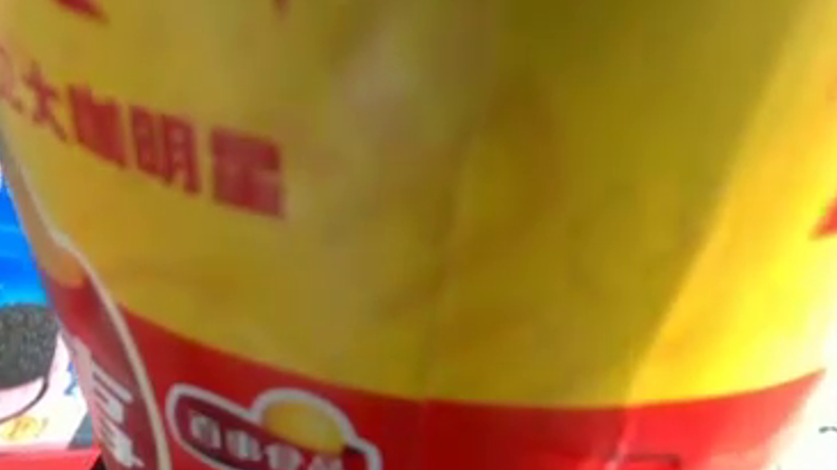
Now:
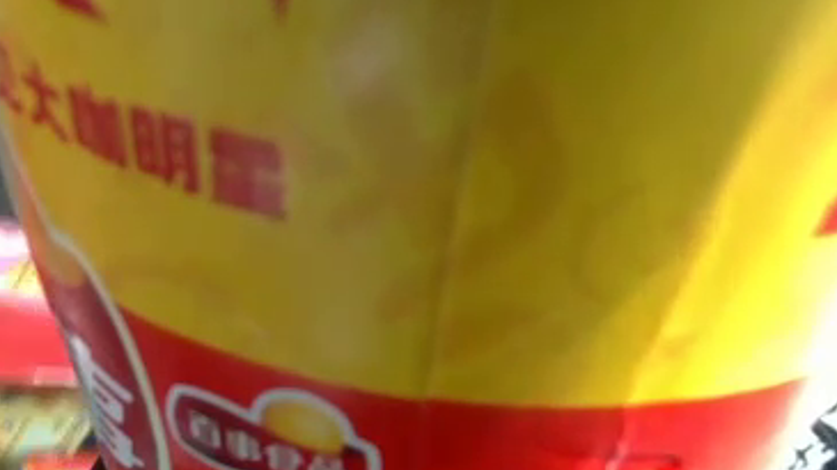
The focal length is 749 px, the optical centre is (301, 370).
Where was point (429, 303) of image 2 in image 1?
moved
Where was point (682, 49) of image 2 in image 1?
on the gripper
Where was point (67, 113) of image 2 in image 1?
on the gripper
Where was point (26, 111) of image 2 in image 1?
on the gripper
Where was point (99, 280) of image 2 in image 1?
on the gripper
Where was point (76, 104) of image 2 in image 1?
on the gripper
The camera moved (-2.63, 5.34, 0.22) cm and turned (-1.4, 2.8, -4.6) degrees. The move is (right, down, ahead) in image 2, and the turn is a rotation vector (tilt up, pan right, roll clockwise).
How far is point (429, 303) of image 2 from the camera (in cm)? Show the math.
Match in image 1: it moved, so can't triangulate
Estimated depth ≈ 4.3 cm
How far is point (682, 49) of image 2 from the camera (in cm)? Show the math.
Match in image 1: it moves with the camera, so can't triangulate
Estimated depth ≈ 3.4 cm
